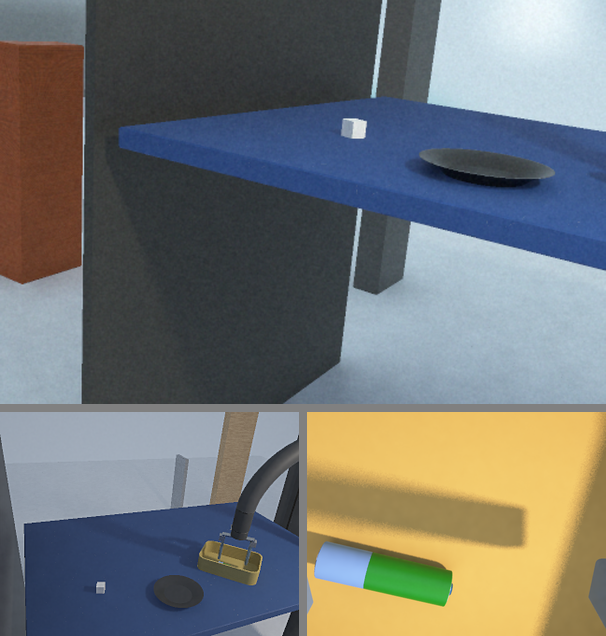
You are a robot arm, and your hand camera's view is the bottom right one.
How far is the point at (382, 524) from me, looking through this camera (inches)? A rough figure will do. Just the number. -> 5
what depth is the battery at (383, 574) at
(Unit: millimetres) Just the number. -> 128
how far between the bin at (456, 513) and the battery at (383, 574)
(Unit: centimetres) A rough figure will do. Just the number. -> 4
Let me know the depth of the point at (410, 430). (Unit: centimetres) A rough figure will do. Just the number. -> 12
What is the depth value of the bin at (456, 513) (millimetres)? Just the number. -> 132
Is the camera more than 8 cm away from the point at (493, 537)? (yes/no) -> Yes
